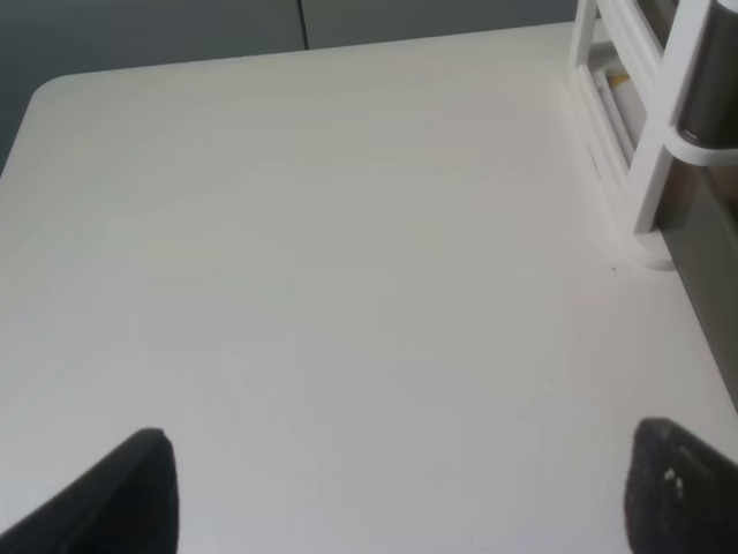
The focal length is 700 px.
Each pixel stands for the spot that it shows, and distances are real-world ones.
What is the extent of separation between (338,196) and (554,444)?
0.251 meters

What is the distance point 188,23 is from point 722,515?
0.826 meters

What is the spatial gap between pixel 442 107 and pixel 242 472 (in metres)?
0.357

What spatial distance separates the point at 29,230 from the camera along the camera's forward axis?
0.550 m

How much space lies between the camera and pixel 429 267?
1.627 feet

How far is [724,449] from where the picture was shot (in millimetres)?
396

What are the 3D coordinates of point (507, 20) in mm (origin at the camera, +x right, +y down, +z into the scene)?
(164, -295, 826)

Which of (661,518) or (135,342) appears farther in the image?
(135,342)

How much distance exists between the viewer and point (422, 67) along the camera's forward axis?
25.56 inches

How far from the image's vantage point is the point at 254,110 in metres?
0.628

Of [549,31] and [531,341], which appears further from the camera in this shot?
[549,31]

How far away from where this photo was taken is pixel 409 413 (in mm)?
422

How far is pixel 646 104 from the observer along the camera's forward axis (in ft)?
1.366

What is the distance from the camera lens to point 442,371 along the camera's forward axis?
440 millimetres

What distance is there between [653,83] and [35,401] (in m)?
0.421

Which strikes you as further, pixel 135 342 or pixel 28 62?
pixel 28 62

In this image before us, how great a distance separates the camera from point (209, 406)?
1.430 ft

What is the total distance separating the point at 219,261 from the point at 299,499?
193 mm

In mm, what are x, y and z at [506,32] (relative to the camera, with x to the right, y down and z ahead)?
(133, -230, 678)

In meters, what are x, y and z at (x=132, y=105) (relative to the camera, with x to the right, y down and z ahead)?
(-0.215, -0.153, 0.645)

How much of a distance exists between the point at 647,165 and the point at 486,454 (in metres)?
0.202

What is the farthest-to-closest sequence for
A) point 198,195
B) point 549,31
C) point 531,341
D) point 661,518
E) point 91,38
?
point 91,38
point 549,31
point 198,195
point 531,341
point 661,518

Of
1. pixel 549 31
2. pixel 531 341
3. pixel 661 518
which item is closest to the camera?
pixel 661 518
